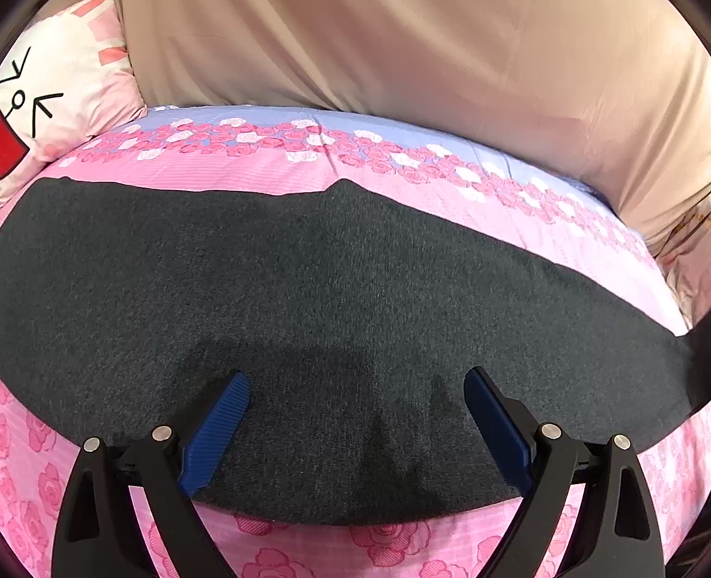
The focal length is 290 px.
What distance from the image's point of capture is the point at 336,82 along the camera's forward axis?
0.358m

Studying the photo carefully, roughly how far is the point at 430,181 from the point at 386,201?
0.405 feet

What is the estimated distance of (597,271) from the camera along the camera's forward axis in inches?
10.58

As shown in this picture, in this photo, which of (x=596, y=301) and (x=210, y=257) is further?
(x=596, y=301)

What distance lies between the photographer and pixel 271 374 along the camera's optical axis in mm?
123

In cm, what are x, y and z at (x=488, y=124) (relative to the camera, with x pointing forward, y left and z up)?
(37.1, -21.3, 26.6)

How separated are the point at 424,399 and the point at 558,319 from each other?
14.1 centimetres

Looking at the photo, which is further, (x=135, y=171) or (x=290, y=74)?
(x=290, y=74)

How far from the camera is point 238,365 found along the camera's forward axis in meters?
0.121

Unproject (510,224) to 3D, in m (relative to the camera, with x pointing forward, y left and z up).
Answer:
(0.277, -0.169, 0.071)

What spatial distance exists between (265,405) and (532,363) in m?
0.159

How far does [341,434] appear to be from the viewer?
11.2 cm

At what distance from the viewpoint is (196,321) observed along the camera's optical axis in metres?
0.129

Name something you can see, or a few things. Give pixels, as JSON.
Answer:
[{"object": "pink rose-print bed sheet", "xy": [378, 549]}, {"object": "beige cloth", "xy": [402, 48]}]

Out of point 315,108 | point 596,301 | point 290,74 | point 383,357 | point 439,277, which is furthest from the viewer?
point 315,108

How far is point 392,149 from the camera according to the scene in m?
0.335

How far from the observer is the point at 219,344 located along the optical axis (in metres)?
0.125

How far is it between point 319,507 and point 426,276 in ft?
0.466
